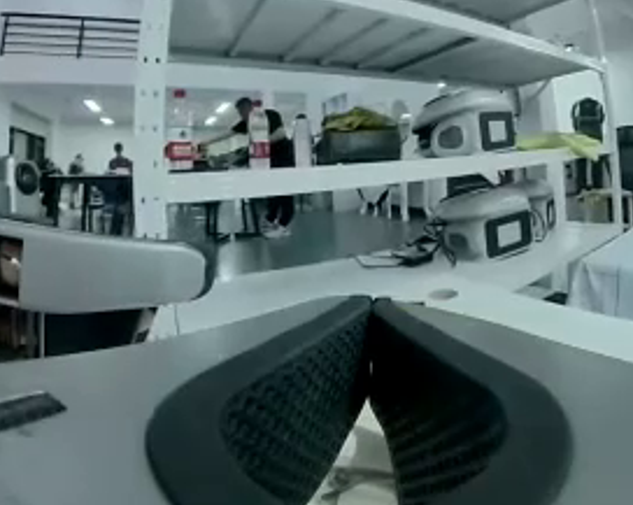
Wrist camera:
[request] What distance separates pixel [198, 189] from the camera?
[reply] Pixel [198, 189] sits about 61.3cm away.
[request] What distance separates pixel [524, 222] from the camera?
[reply] Pixel [524, 222] sits about 120.6cm away.
[request] What distance separates pixel [278, 252] from the camera?
[reply] Pixel [278, 252] sits about 330.5cm away.
